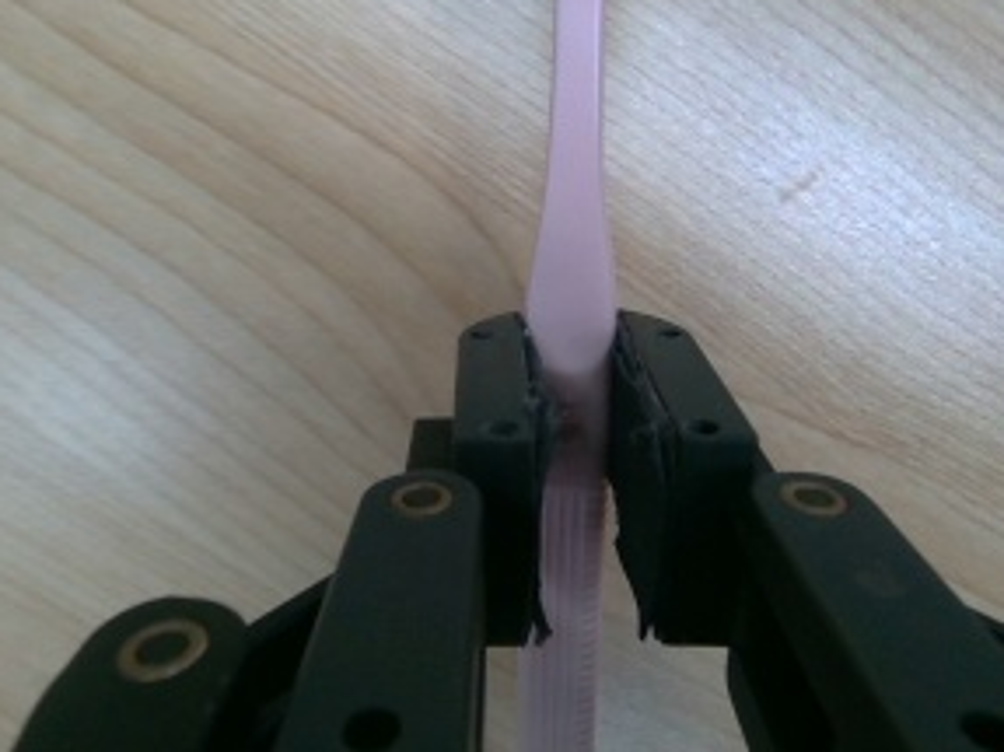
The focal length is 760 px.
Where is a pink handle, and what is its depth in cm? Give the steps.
Position in the image: (571, 288)
Endpoints: (533, 331), (613, 332)
Size in pixels = sqrt((613 - 533)^2 + (332 - 331)^2) = 80 px
Physical size: about 1.0 cm
Depth = focal length * physical size / size in pixels = 760 * 1.0 / 80 = 9.5 cm
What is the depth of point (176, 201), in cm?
14.4
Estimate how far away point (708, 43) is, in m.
0.13
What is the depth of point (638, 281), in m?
0.14
